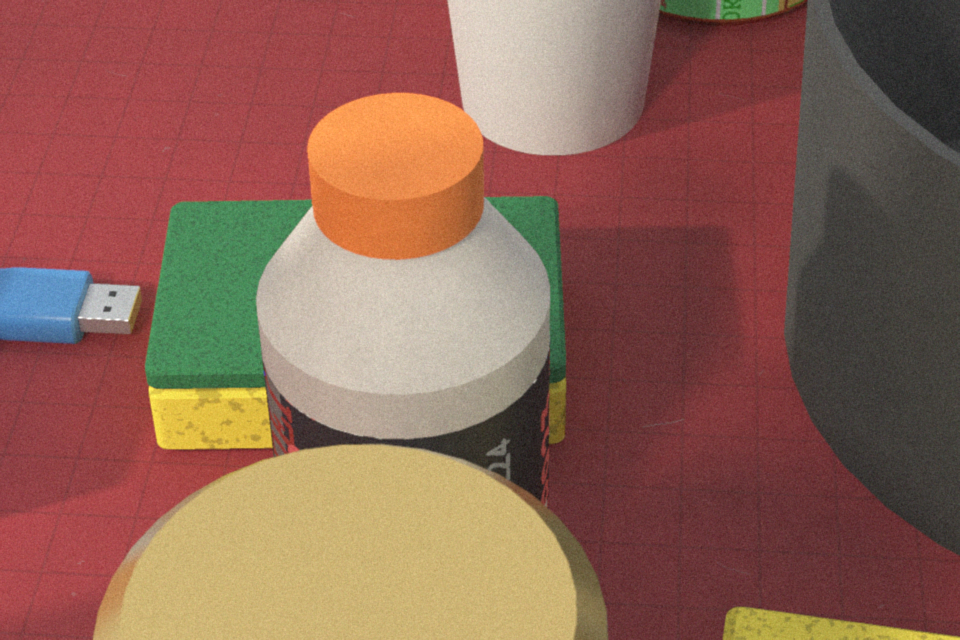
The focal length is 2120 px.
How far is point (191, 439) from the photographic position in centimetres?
45.6

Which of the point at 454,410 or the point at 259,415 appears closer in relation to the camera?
the point at 454,410

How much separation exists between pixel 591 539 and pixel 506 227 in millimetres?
89

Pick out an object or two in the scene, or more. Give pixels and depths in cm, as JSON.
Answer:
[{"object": "plug", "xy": [62, 305], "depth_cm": 48.1}]

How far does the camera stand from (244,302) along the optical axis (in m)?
0.459

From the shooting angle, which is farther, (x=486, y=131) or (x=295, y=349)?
(x=486, y=131)

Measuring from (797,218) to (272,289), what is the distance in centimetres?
13.1

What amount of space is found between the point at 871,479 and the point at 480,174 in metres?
0.132

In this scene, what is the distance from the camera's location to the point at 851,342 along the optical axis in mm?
432

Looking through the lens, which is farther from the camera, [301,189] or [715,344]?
[301,189]

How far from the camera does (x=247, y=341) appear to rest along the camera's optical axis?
45.0 cm

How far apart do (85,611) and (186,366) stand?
55 mm

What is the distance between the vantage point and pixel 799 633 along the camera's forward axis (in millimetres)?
385

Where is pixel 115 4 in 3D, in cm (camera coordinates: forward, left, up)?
(59.1, 10.2, 8.8)

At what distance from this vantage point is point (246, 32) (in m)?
0.580

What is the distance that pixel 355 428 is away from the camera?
37.1 centimetres

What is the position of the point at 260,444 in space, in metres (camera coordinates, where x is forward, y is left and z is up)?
(0.458, 0.047, -0.027)

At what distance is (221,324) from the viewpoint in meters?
0.454
